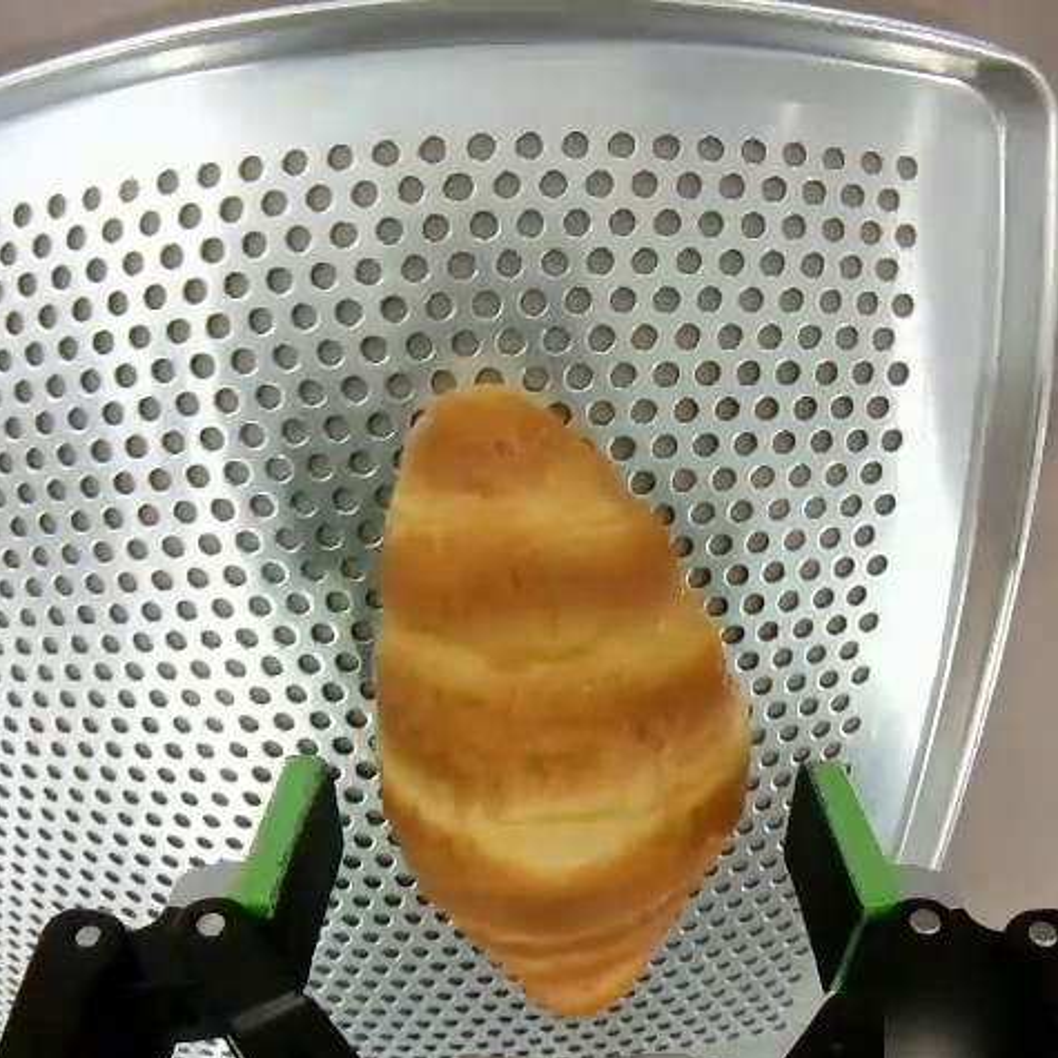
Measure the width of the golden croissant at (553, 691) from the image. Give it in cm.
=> about 6.3 centimetres
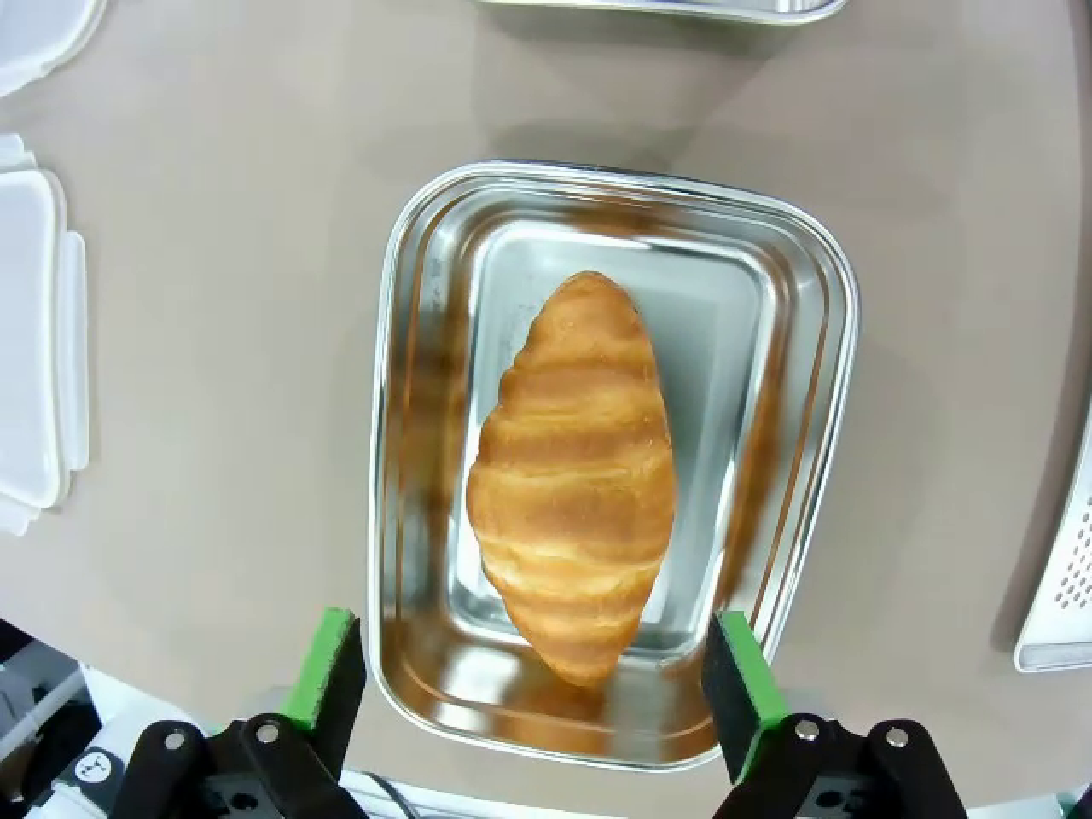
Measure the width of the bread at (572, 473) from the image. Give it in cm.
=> about 6.4 centimetres
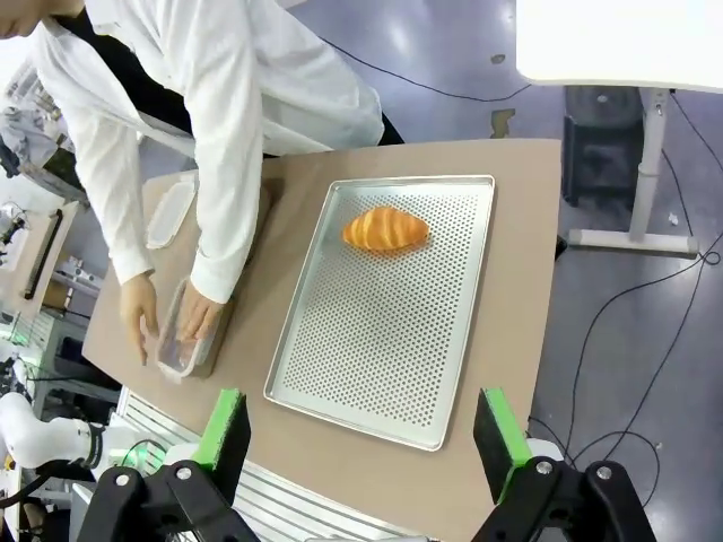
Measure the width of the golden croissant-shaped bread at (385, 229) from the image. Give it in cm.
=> about 7.1 centimetres
